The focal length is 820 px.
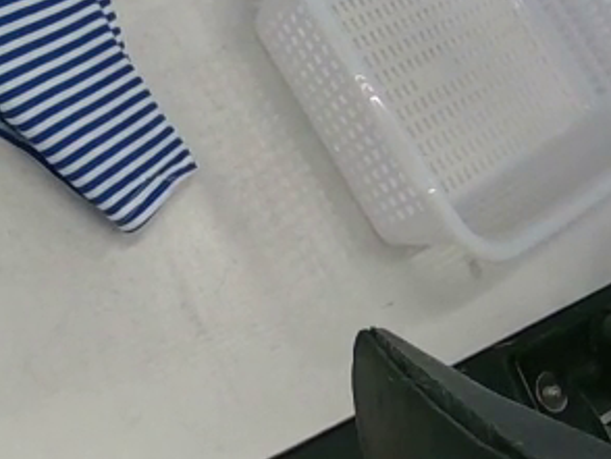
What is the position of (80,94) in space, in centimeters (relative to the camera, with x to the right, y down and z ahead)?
(-13.2, -7.9, 46.6)

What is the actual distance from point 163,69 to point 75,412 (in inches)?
9.40

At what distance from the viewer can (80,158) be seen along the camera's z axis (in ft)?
1.50

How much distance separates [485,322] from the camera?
63.0 centimetres

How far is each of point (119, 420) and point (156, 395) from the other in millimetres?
28

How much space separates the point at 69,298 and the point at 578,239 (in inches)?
17.10

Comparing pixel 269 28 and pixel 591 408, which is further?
pixel 591 408

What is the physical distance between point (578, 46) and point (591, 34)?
0.01 m

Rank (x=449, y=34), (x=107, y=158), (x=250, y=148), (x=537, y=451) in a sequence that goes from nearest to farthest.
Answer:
1. (x=537, y=451)
2. (x=107, y=158)
3. (x=250, y=148)
4. (x=449, y=34)

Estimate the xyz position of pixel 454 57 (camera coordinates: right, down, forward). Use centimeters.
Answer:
(11.8, -14.0, 70.0)

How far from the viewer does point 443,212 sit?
497mm

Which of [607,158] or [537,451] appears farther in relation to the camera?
[607,158]

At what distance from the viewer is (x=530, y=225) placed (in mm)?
532

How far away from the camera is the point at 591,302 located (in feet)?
2.27

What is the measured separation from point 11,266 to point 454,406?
0.39 metres

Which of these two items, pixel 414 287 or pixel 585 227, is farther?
pixel 585 227

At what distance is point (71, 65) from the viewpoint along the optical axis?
1.528 ft

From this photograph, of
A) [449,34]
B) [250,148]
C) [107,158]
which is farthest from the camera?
[449,34]

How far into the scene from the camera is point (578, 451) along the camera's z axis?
3.73 inches

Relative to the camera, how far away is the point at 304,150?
1.944 ft

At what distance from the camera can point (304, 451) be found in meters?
0.52

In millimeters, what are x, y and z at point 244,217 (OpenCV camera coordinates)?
(-42, -8, 548)

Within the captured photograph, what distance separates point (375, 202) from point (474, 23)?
23.5cm
